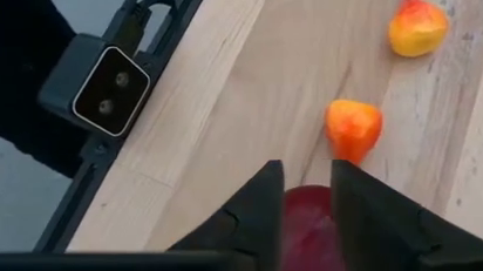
- Is the red ball at pixel x=311, y=237 less than 2 centimeters from the gripper's fingertips?
- No.
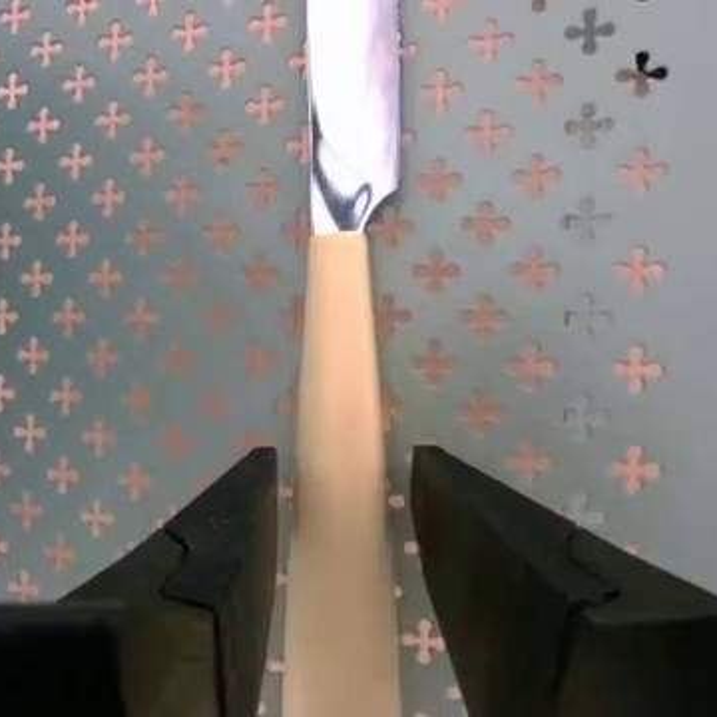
- Is the knife at pixel x=341, y=379 less than 4 centimeters from the gripper's fingertips?
- Yes.
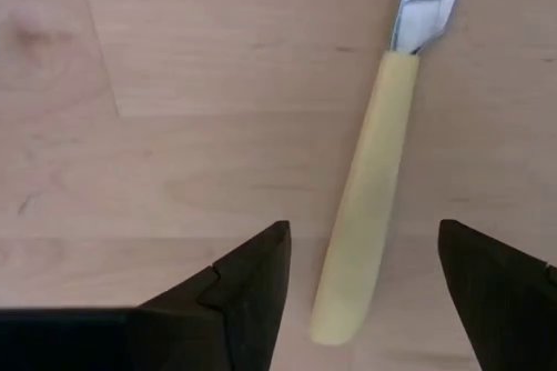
- Is the slim yellow-handled knife at pixel x=363, y=198 less than 5 centimeters from the gripper's fingertips?
- Yes.
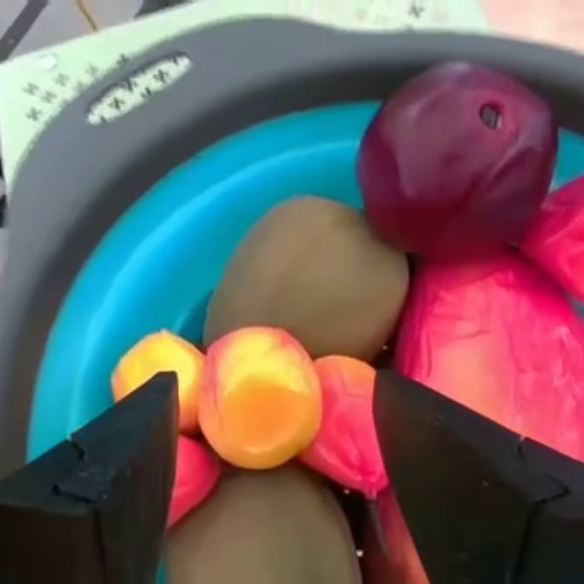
- Is the blue bowl at pixel x=75, y=390 less than 3 centimeters from the gripper's fingertips?
- No.
